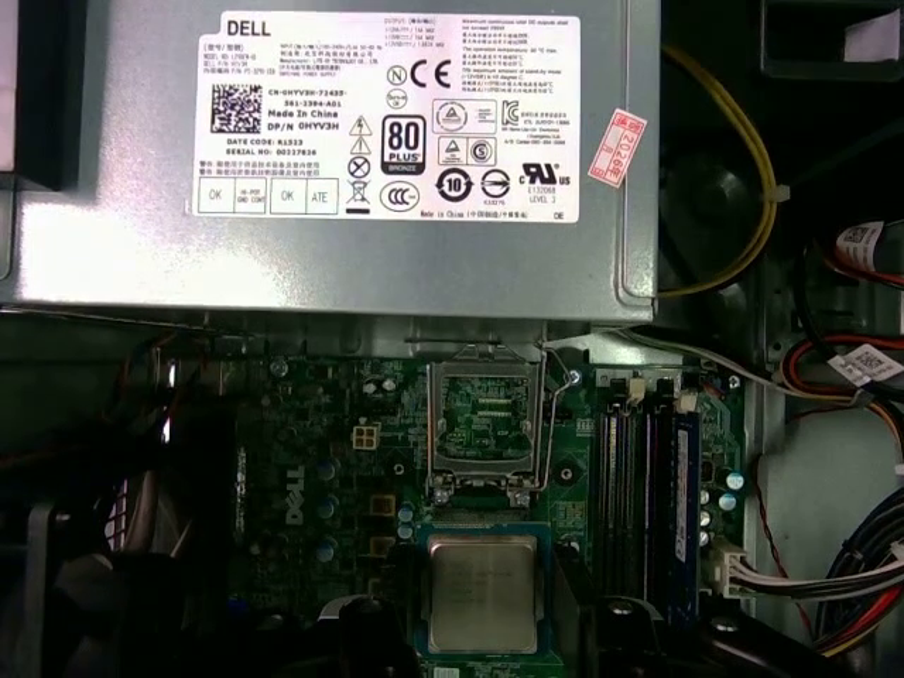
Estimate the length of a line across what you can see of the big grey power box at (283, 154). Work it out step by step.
True span: about 11.7 cm
Edges: (81, 150), (657, 162)
Apparent span = sqrt((657 - 81)^2 + (162 - 150)^2) = 576 px
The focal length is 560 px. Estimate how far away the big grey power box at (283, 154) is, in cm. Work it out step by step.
Depth = focal length * true span / apparent span = 560 * 11.7 / 576 = 11.4 cm
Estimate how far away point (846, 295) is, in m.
0.258
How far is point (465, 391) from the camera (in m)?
0.253
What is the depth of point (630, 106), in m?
0.112
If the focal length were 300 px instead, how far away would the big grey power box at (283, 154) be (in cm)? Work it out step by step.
Depth = focal length * true span / apparent span = 300 * 11.7 / 576 = 6.1 cm
